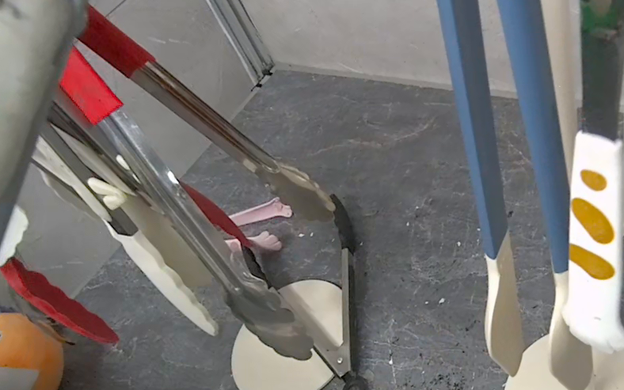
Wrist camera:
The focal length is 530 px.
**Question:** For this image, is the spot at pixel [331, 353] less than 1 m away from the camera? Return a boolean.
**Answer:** True

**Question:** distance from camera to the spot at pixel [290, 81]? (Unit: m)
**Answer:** Around 0.918 m

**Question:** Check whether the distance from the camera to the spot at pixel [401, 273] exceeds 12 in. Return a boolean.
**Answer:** True

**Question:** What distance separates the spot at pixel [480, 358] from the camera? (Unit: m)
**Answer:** Around 0.459 m

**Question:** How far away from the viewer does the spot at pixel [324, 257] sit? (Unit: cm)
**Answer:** Around 63.3 cm

